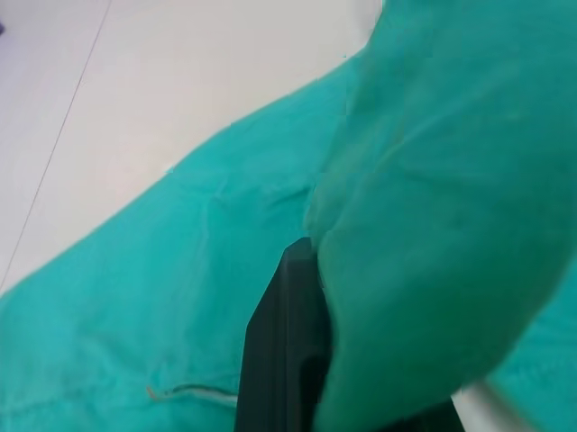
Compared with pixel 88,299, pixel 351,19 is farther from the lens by 3.8 centimetres.
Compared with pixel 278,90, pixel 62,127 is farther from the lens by 5.8 centimetres.
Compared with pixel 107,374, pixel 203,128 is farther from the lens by 5.1 centimetres.
